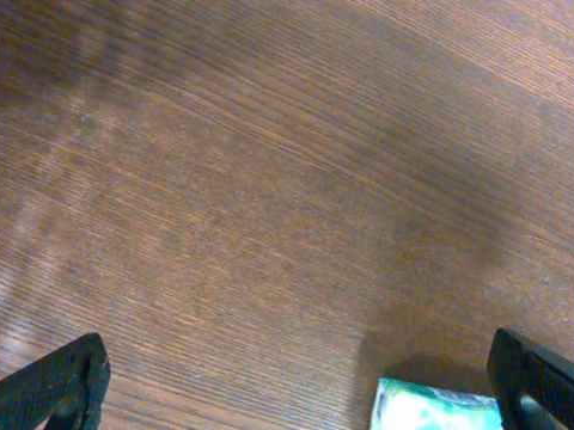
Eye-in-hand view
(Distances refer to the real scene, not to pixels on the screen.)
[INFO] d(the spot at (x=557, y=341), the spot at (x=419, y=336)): 3.6 inches
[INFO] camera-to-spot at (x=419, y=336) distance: 8.8 inches
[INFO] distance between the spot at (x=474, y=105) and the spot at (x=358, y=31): 3.4 inches
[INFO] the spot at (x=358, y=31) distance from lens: 9.3 inches
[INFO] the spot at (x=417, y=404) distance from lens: 8.1 inches
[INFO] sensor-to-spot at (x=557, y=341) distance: 9.2 inches
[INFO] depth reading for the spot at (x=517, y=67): 9.8 inches
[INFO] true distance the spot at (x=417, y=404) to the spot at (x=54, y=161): 9.2 inches
